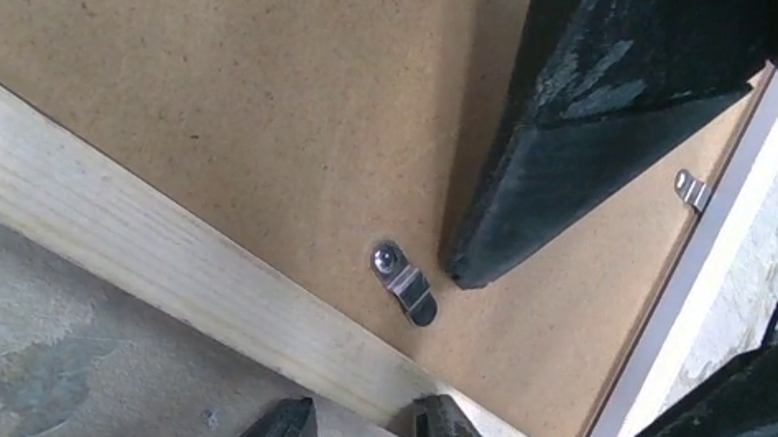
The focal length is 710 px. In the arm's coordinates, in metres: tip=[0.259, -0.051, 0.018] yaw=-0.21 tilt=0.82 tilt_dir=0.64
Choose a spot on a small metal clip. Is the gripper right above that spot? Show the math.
Small metal clip: at (405, 280)
Spot straight below the gripper: (366, 413)
Error right in the picture ≈ 0.012 m
Error up in the picture ≈ 0.026 m
Picture right, in the arm's axes = (cos(yaw), sin(yaw)) = (cos(-0.21), sin(-0.21)) = (0.978, -0.208)
Picture up, in the arm's axes = (-sin(yaw), cos(yaw)) = (0.208, 0.978)
Move = error right × picture right + error up × picture up = 0.012 × (0.978, -0.208) + 0.026 × (0.208, 0.978) = (0.017, 0.023) m
Goal = tip + move = (0.259, -0.051) + (0.017, 0.023) = (0.276, -0.028) m
Distance to move = √(0.017² + 0.023²) = 0.029 m
Lined up (within 0.02 m)? 0.029 ≥ 0.02, so no
